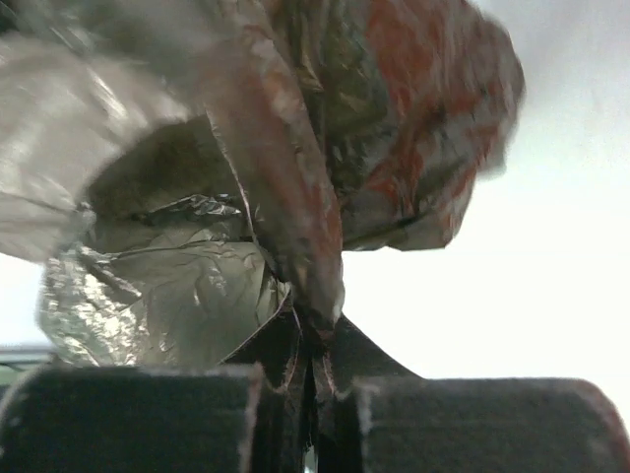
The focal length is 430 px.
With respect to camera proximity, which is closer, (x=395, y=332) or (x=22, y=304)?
(x=395, y=332)

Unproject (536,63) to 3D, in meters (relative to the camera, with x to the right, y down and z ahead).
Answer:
(0.275, -0.214, 0.521)

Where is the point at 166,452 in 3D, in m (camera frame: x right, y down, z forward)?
(-0.010, 0.015, 0.030)

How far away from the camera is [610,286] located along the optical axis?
43.5 cm

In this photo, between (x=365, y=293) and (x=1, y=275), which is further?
(x=1, y=275)

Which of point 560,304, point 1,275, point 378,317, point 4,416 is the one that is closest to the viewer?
point 4,416

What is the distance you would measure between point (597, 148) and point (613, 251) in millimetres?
117

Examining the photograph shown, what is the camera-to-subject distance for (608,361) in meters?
0.424

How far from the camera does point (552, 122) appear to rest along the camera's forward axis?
49.7 cm

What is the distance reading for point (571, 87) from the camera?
49.3 centimetres

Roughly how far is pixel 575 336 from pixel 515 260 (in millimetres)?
100

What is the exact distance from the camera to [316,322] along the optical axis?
0.100 meters

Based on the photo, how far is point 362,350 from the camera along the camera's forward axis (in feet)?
0.276

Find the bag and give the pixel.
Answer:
(219,197)

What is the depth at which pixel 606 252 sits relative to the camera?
0.443 meters

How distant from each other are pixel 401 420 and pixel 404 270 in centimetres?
55.1

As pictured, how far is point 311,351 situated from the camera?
8.5 centimetres

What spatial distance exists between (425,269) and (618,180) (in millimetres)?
232
